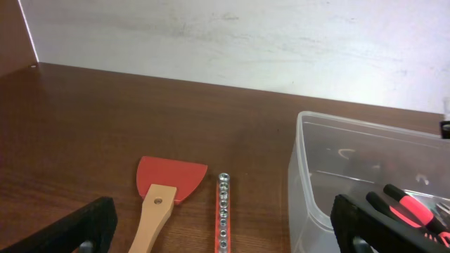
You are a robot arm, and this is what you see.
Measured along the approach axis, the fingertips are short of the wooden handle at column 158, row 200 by 14 cm.
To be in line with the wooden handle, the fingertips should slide 8 cm to the left.
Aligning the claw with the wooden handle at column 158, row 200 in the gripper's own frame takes 8 cm to the left and 13 cm down.
